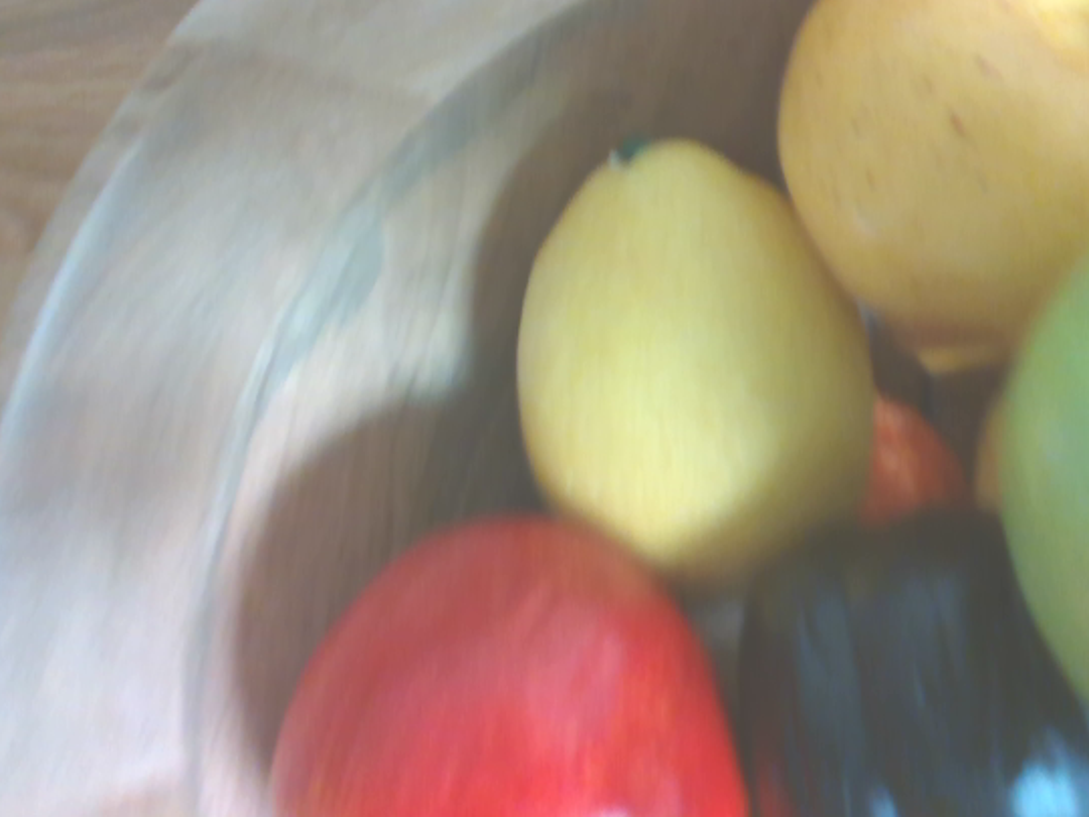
Operator: Should I advise someone starting from the lemon to search to the left in the image for the red apple?
Robot: Yes.
Operator: To carry something from the red apple over to the lemon, which direction in the camera image does the arm travel, right or left?
Robot: Right.
Operator: Reading the picture as a north-up map, is the red apple further north than the lemon?
Robot: No.
